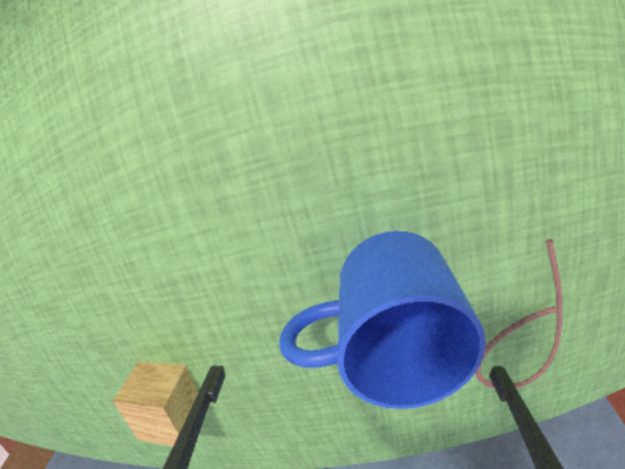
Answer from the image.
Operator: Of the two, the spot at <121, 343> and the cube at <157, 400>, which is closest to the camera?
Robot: the cube at <157, 400>
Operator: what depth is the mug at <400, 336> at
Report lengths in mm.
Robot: 225 mm
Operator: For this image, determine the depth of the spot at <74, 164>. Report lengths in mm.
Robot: 218 mm
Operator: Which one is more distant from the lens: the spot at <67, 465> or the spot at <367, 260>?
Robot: the spot at <67, 465>
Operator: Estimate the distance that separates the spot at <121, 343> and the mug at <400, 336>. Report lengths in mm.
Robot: 244 mm
